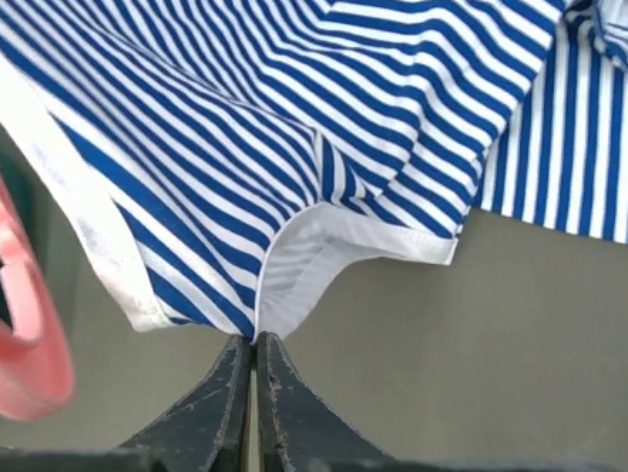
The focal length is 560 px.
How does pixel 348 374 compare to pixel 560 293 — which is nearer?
pixel 560 293

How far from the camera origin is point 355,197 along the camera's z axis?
0.246m

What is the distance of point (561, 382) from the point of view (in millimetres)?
253

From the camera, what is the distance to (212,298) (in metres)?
0.150

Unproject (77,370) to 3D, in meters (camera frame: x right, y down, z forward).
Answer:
(-0.153, 0.087, 0.345)

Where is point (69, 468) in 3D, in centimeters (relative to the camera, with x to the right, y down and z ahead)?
(-1.5, 1.4, 3.2)

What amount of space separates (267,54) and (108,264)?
5.57 inches

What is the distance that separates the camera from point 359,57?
25.7 centimetres

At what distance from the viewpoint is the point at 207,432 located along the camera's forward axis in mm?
80

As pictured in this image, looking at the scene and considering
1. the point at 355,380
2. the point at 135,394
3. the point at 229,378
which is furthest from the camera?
the point at 135,394

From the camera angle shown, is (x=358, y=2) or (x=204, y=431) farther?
(x=358, y=2)

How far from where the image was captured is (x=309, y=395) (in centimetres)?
9.8

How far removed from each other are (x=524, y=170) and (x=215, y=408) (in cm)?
22.3

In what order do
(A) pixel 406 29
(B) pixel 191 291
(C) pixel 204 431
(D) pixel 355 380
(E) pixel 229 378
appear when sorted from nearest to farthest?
(C) pixel 204 431 → (E) pixel 229 378 → (B) pixel 191 291 → (A) pixel 406 29 → (D) pixel 355 380

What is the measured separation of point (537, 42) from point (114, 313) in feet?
0.904

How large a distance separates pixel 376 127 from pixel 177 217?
4.93 inches

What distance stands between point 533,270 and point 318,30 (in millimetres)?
149

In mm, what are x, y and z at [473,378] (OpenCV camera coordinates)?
(75, 67, 266)

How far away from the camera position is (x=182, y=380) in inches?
12.53

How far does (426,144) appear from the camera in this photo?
263 mm

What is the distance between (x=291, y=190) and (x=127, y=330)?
0.198m

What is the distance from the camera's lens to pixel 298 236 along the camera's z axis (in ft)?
0.627
